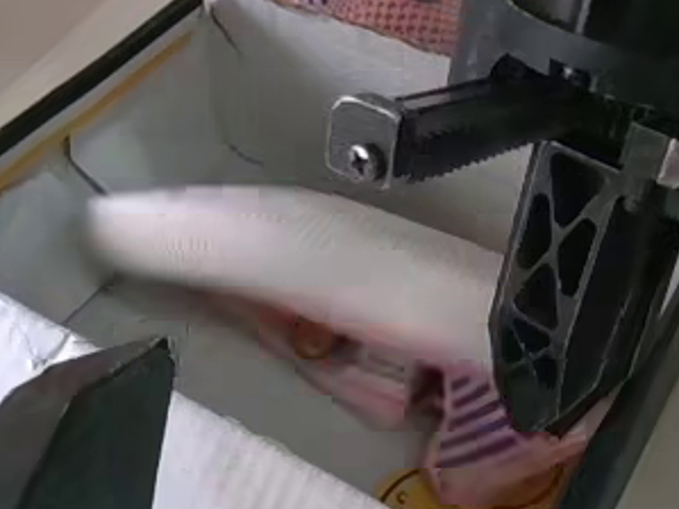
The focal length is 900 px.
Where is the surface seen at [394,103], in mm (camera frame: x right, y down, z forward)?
(9, -24, 144)

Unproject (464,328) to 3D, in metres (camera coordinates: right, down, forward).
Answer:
(0.033, 0.020, 0.234)

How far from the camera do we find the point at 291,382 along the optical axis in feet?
0.879

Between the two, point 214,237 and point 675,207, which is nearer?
point 675,207

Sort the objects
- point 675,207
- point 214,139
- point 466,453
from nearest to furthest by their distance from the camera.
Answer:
point 675,207 → point 466,453 → point 214,139

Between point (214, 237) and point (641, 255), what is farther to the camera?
point (214, 237)

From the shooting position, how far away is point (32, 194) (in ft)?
0.843

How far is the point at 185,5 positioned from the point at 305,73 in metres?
0.044

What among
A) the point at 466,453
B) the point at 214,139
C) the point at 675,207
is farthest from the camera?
the point at 214,139

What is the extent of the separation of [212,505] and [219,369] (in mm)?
107

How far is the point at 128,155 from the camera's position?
27.9cm

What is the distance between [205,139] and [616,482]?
0.575ft

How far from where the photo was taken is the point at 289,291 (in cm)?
26.0

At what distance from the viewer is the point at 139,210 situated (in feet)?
0.911

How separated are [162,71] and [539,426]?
164 millimetres

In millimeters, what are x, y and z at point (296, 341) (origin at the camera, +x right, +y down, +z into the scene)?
(-13, 27, 277)

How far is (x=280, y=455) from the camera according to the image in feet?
0.543

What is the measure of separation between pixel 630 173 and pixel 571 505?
74 millimetres

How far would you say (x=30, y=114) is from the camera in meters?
0.259

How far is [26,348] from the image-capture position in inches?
7.44

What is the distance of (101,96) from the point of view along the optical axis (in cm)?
27.0

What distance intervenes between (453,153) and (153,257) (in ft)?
0.501
